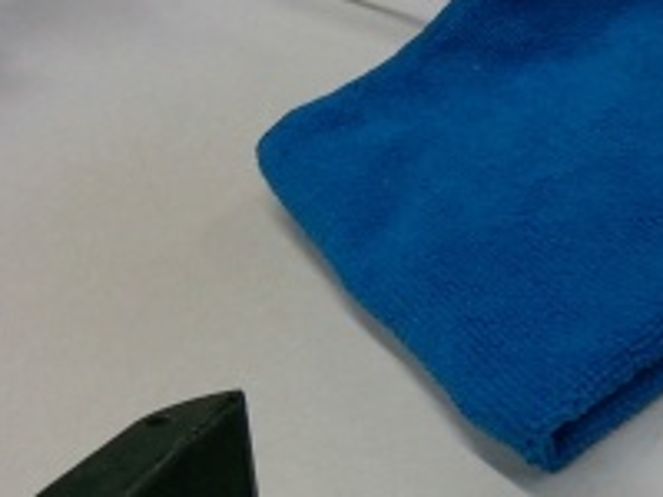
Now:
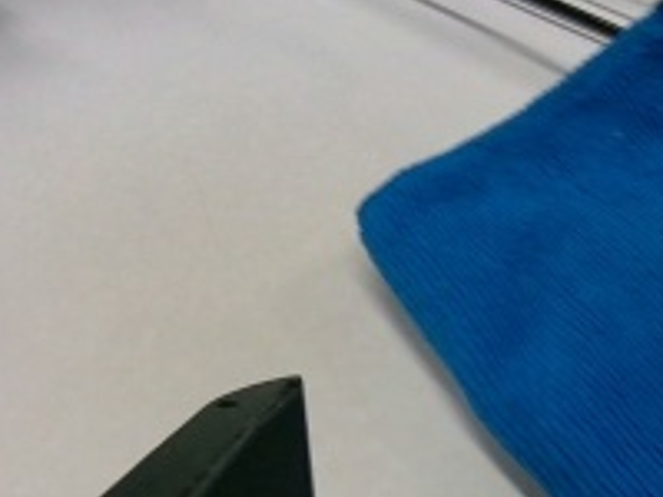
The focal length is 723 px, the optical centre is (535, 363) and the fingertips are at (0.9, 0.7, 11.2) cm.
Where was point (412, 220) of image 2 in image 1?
[296, 146]
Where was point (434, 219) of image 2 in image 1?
[315, 145]
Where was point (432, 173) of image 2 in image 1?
[314, 111]
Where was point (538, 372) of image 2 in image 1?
[390, 245]
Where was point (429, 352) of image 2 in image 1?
[312, 249]
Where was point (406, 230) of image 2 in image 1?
[290, 154]
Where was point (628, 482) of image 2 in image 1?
[449, 310]
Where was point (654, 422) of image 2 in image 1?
[478, 268]
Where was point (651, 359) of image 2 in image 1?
[484, 226]
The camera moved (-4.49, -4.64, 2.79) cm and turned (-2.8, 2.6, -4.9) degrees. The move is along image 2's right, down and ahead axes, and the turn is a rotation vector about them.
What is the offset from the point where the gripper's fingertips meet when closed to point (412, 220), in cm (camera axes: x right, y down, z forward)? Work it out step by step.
Same point in image 1: (296, 146)
Lens distortion: small
With the camera's turn undone = (296, 146) rotated by (2.8, -2.6, 4.9) degrees = (276, 81)
Shift in y = 81 - 220 = -139 px
Pixels from centre = 81 - 363 = -282 px
Depth = (focal length × move down - pixels from centre × move ahead) / shift = (723 × (-4.64) - (-282) × 2.79) / (-139) = (-3354.72 - (-786.78)) / (-139) = -2567.94 / (-139) = 18.5 cm
Right of the camera = (x - centre x) × depth / focal length = (412 - 535) × 18.5 / 723 = -3.1 cm
Down from the camera = (y - centre y) × depth / focal length = (220 - 363) × 18.5 / 723 = -3.7 cm
Offset = (right, down, depth) - fingertips = (-3.1, -3.7, 18.5) - (0.9, 0.7, 11.2) = (-4.0, -4.4, 7.3) cm
Between the fingers? no
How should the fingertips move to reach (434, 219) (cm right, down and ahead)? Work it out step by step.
Same point in image 1: (315, 145)
Lens distortion: small
With the camera's turn undone = (315, 145) rotated by (2.8, -2.6, 4.9) degrees = (296, 82)
Shift in x = 296 - 434 = -138 px
Pixels from centre = 296 - 535 = -239 px
Depth = (focal length × move right - pixels from centre × move ahead) / shift = (723 × (-4.49) - (-239) × 2.79) / (-138) = (-3246.27 - (-666.81)) / (-138) = -2579.46 / (-138) = 18.7 cm
Right of the camera = (x - centre x) × depth / focal length = (434 - 535) × 18.7 / 723 = -2.6 cm
Down from the camera = (y - centre y) × depth / focal length = (219 - 363) × 18.7 / 723 = -3.7 cm
Offset = (right, down, depth) - fingertips = (-2.6, -3.7, 18.7) - (0.9, 0.7, 11.2) = (-3.5, -4.4, 7.5) cm
Between the fingers? no
